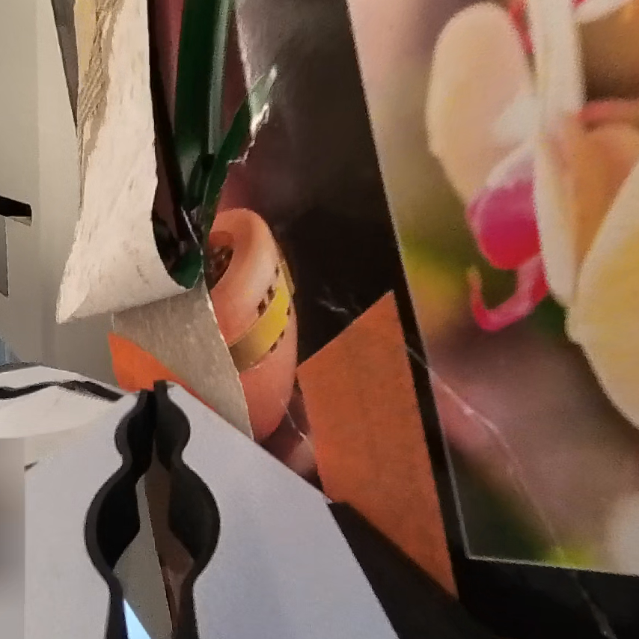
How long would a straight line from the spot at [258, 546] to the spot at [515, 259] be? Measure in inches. A straight line from the spot at [258, 546] to the spot at [515, 259] would be 1.9 inches long.
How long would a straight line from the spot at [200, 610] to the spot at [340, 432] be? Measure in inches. A straight line from the spot at [200, 610] to the spot at [340, 432] would be 1.4 inches long.
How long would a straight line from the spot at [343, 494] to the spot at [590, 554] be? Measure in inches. A straight line from the spot at [343, 494] to the spot at [590, 554] would be 1.5 inches long.
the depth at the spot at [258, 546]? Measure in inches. From the lens, the spot at [258, 546] is about 3.3 inches away.
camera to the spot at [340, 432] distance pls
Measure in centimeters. The spot at [340, 432] lies at roughly 9.6 centimeters from the camera.
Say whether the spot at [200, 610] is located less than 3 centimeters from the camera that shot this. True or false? false
